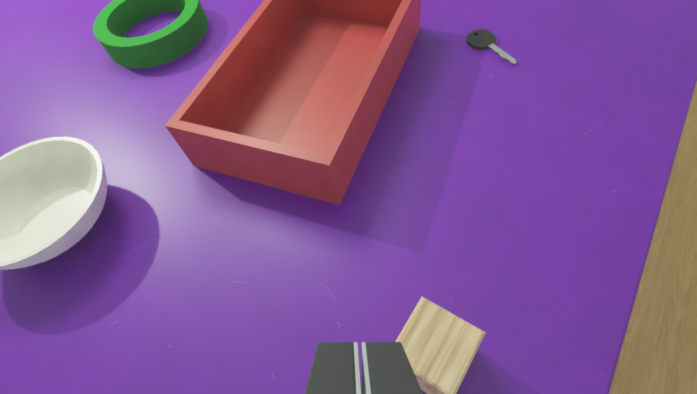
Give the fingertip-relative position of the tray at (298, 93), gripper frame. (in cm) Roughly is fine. 4cm to the left; 10cm up; 24cm forward
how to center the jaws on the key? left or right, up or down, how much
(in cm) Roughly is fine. 11cm to the right; 15cm up
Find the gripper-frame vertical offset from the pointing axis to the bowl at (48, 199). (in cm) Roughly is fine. 2cm up
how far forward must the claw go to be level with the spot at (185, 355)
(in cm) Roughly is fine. ~12cm
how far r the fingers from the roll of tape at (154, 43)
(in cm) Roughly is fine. ~36cm
